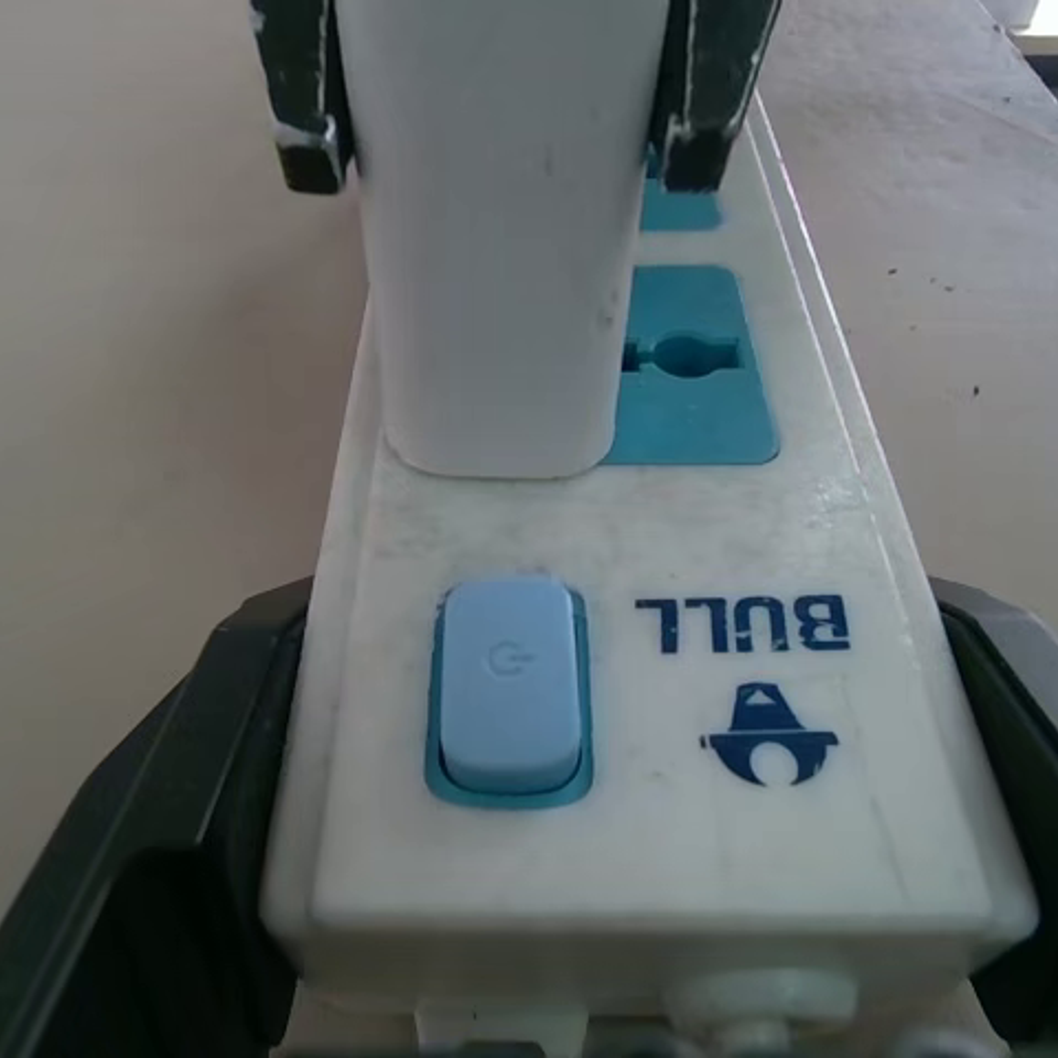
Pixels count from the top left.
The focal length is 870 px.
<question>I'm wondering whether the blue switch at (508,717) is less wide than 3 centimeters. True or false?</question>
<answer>True.</answer>
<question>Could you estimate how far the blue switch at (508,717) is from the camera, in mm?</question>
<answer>69 millimeters.</answer>
